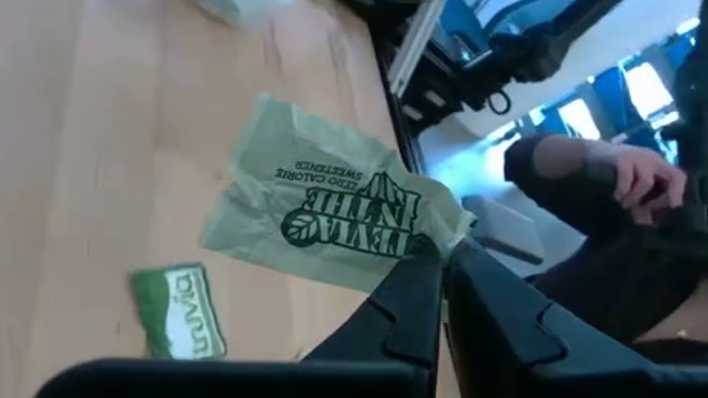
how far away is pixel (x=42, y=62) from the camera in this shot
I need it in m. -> ~0.256 m
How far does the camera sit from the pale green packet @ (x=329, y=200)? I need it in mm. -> ~111 mm
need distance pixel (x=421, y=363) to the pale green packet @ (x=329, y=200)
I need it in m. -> ~0.058 m
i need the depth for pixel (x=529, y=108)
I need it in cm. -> ~352.5 cm
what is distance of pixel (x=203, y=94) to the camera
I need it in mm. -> ~339 mm
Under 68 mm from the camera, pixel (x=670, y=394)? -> yep
